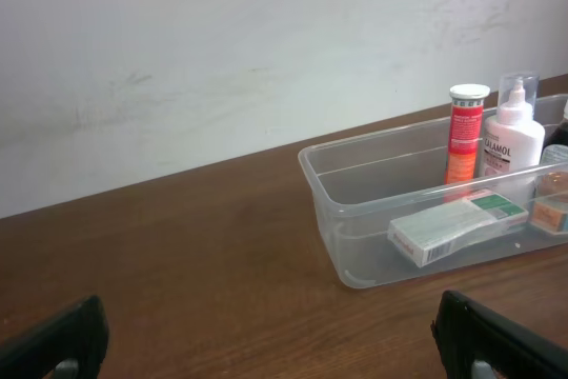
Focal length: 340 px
**From the jaws, how far left or right is the small jar?
A. 25.7 cm to the right B. 25.7 cm to the left**
A

**Looking at this frame, should the TCP go left to align with the container @ 374,172?
A. No B. Yes**
A

**If we only count the gripper's forward direction, how far is the small jar from the fingertips?
A. 19.5 cm B. 35.2 cm**
A

**With 44 cm more along my pointing direction, would I still be short of the container @ 374,172?
A. Yes B. No**
B

